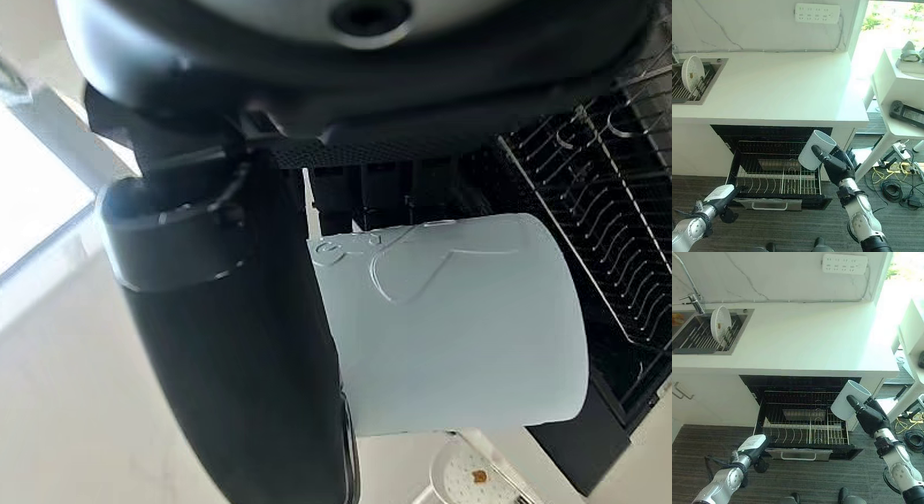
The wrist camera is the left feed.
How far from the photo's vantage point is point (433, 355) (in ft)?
0.312

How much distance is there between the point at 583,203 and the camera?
417mm

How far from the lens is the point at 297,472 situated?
0.076m

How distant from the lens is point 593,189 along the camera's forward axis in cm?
41.4

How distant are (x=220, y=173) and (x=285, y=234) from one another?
1.6 cm

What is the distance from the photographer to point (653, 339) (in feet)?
1.468

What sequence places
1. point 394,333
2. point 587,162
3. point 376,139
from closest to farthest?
point 376,139
point 394,333
point 587,162

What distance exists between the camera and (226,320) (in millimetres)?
61

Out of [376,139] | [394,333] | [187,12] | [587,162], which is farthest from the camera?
[587,162]

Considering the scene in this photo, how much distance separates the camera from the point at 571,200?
16.31 inches

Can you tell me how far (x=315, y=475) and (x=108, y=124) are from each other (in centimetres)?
8.1

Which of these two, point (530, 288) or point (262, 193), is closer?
point (262, 193)

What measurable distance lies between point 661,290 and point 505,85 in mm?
554

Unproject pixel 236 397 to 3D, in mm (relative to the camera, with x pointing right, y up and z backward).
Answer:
(-19, -28, -66)

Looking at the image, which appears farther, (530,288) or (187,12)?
(530,288)

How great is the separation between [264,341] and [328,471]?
0.127ft

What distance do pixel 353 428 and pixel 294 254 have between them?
5.4cm

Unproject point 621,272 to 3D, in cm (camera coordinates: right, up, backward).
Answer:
(35.3, -2.6, -43.4)

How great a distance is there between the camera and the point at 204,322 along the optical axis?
6.0 centimetres

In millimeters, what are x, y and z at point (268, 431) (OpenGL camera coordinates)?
(-14, -37, -71)

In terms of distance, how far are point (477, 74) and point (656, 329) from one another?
571 millimetres

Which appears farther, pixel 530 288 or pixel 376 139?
pixel 530 288

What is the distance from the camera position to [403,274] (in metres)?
0.103
